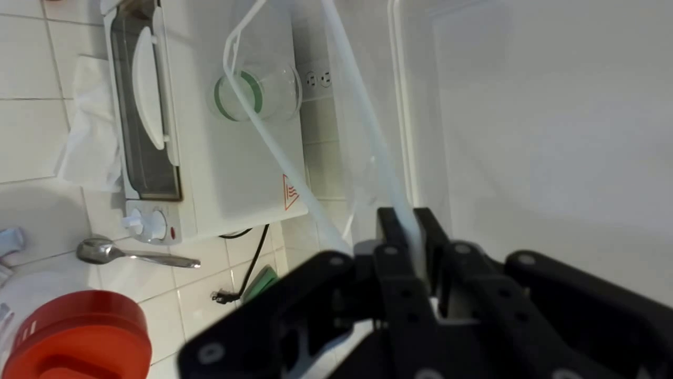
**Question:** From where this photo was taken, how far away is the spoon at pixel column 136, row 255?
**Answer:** 24.8 inches

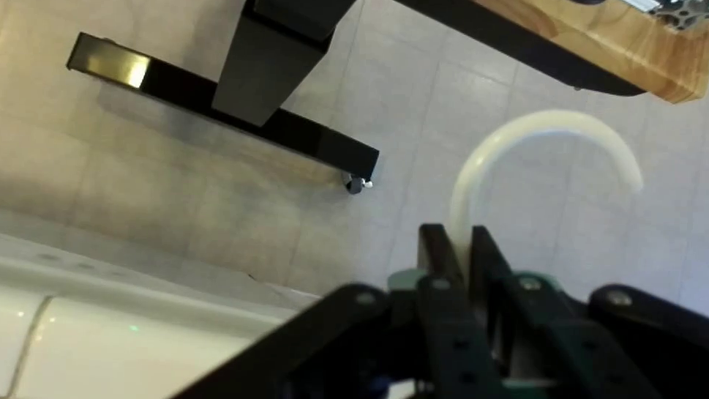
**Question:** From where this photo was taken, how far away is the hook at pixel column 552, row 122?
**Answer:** 5.9 inches

